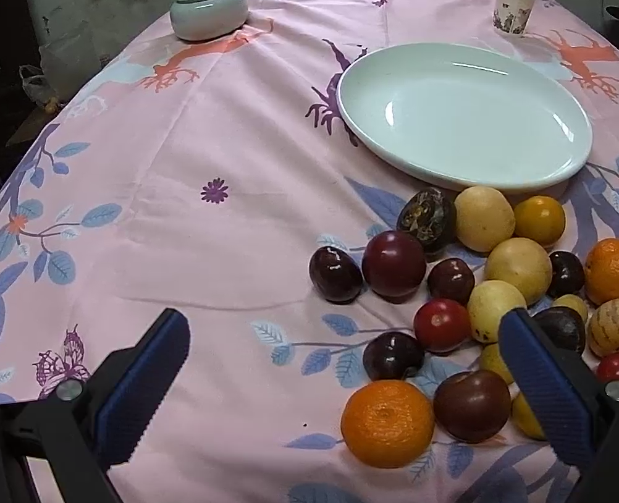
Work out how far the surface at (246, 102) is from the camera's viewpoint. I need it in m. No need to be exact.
~0.39 meters

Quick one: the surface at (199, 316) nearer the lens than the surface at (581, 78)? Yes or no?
yes

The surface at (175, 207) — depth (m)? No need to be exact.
~0.30 meters

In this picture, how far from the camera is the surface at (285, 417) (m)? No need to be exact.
~0.20 meters

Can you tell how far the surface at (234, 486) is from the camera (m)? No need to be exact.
~0.16 meters

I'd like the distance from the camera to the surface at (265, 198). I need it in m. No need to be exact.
~0.30 meters

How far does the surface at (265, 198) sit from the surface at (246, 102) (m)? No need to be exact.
~0.15 meters

